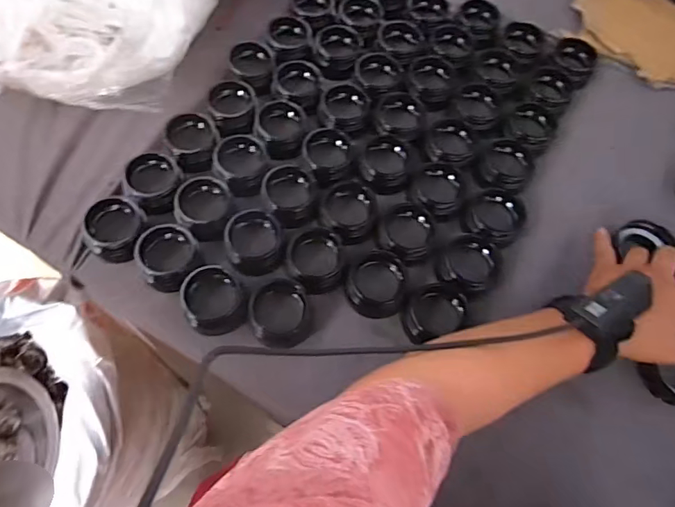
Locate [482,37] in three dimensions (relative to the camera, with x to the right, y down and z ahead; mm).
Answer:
(198, -295, 660)

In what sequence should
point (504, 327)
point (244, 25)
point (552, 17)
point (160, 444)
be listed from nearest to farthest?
point (504, 327) < point (244, 25) < point (552, 17) < point (160, 444)

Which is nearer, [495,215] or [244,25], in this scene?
[495,215]

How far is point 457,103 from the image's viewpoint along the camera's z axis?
2.058 ft

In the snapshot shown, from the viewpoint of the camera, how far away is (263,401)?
18.85 inches

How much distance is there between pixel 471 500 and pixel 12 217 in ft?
1.844

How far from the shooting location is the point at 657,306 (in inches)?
17.53

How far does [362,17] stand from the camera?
679 millimetres

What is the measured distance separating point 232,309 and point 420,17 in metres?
0.504

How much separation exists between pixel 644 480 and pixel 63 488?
0.751 metres

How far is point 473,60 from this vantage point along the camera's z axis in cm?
66.1

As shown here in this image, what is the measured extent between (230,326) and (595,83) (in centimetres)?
60.4

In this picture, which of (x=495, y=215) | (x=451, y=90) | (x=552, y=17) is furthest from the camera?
(x=552, y=17)

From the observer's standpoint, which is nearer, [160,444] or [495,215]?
[495,215]

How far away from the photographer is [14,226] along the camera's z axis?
51.6 centimetres

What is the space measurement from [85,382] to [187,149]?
0.413 m

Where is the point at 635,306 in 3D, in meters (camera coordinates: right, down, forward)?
(0.240, 0.043, 0.391)

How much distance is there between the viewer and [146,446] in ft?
2.806

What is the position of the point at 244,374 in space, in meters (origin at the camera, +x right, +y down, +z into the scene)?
(-0.096, 0.125, 0.483)

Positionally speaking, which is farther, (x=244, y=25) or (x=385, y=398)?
(x=244, y=25)

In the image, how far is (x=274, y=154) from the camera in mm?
574

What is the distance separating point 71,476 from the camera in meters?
0.686

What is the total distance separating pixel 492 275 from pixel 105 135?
477mm
